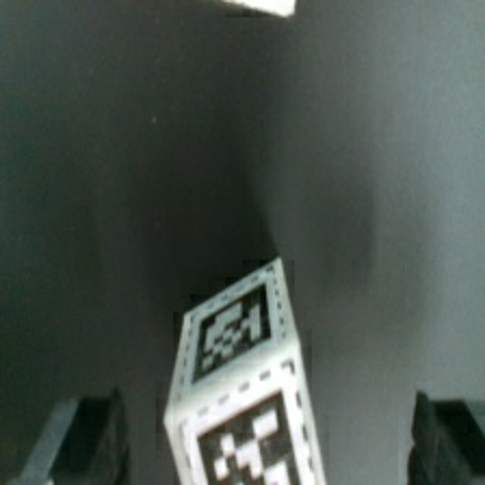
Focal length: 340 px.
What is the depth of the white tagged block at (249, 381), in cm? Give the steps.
Actual size ≈ 3.1 cm
Opposite edges: (169, 397), (305, 371)
Size in pixels = √((305 - 169)² + (397 - 371)²) = 138 px
Depth = focal length × actual size / size in pixels = 340 × 3.1 / 138 = 7.6 cm
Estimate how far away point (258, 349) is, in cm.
7.5
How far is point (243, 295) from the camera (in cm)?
9.6
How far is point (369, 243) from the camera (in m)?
0.10
